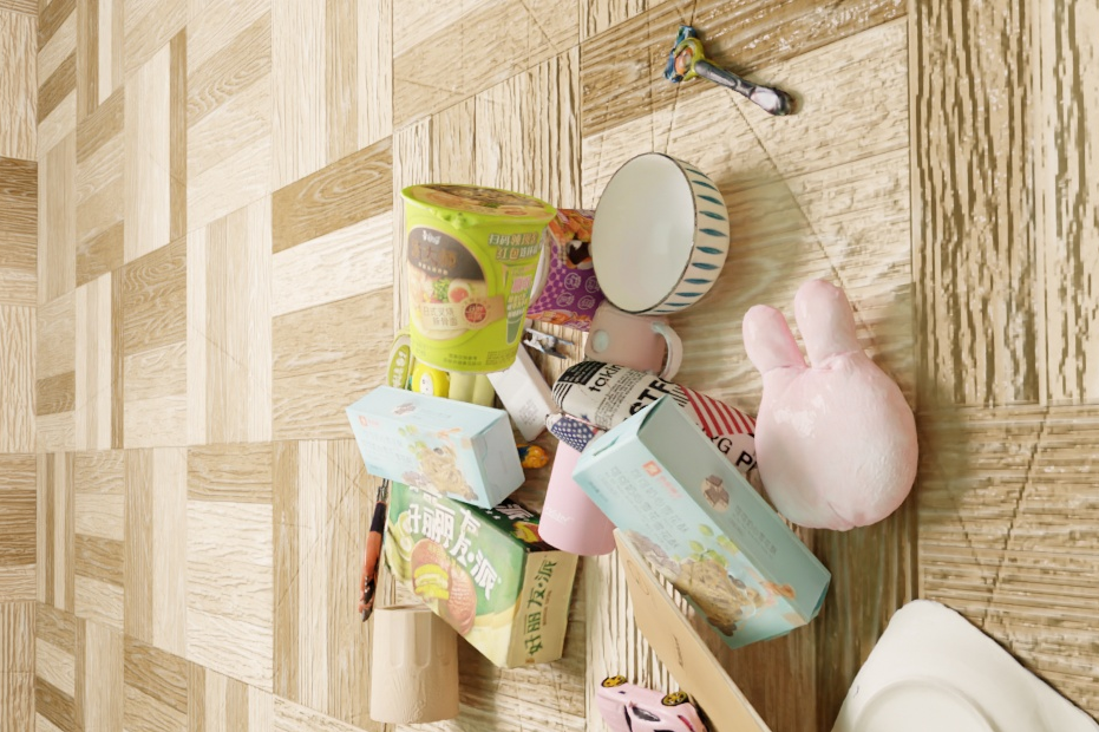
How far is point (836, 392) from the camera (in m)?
0.67
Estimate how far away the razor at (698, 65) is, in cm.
79.2
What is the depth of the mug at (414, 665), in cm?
105.8
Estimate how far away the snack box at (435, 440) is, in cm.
99.0
